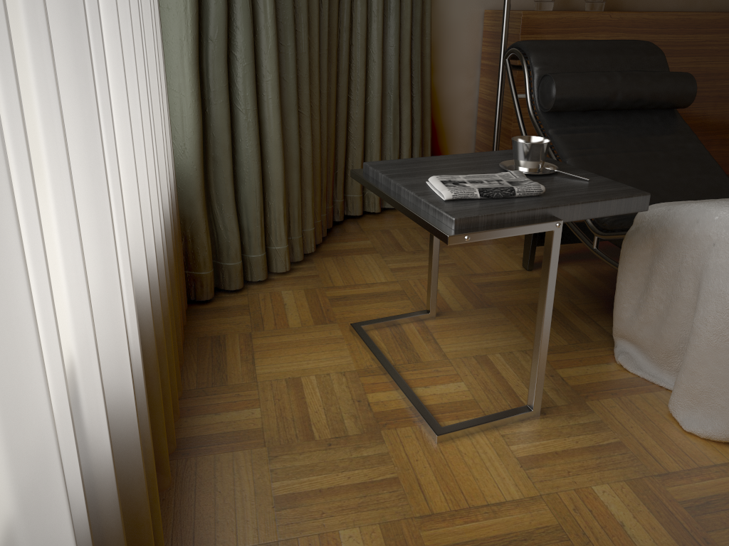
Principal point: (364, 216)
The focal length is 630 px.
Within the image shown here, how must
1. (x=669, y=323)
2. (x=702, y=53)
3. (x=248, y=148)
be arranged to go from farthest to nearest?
(x=702, y=53)
(x=248, y=148)
(x=669, y=323)

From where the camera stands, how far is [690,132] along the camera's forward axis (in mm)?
2241

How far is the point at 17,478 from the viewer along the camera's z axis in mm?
399

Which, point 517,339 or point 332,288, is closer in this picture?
point 517,339

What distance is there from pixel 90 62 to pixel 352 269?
1712 mm

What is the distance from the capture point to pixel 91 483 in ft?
2.16

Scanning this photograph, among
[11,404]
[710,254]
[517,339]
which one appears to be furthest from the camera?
[517,339]

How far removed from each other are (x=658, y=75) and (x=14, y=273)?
7.42 feet

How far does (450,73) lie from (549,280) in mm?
2077

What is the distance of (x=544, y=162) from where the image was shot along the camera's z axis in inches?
63.3

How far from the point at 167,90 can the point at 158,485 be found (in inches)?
39.4

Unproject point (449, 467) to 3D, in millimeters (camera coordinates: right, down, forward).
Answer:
(179, 530, 1325)

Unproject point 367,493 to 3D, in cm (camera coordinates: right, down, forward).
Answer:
(1, 55, 125)

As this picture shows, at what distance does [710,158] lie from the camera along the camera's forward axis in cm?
215

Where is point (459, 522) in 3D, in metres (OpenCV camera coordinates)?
(0.18, 0.58, 1.19)

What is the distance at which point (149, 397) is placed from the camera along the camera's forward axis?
1.13 m

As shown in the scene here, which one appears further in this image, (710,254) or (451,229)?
(710,254)

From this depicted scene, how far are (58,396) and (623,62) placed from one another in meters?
2.27

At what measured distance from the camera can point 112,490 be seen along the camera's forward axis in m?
0.68

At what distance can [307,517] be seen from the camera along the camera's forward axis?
3.91ft

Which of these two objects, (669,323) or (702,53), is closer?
(669,323)

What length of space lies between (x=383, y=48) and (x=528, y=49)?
68cm

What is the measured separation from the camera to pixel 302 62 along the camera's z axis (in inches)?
85.5
